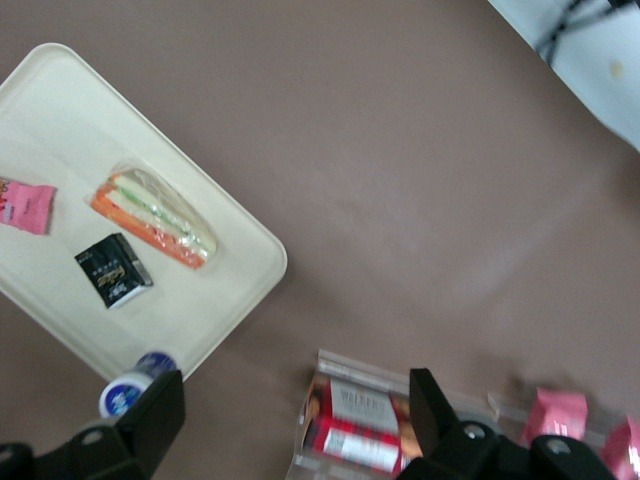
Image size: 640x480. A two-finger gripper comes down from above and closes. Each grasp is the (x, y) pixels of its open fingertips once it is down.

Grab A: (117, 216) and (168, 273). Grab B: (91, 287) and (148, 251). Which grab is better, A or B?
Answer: B

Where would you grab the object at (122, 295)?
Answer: [[94, 292], [145, 246]]

